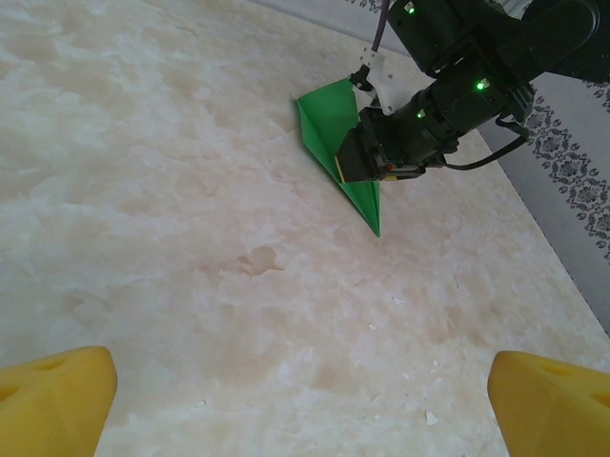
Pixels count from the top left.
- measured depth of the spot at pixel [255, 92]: 18.0in
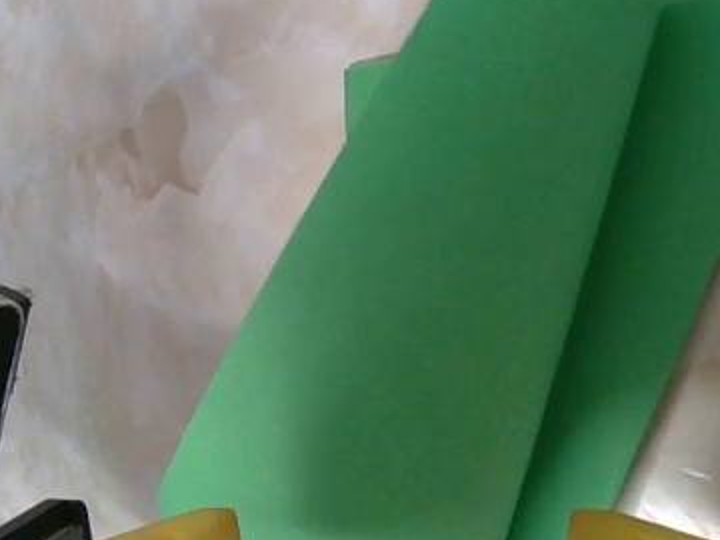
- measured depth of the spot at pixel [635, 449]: 4.1in
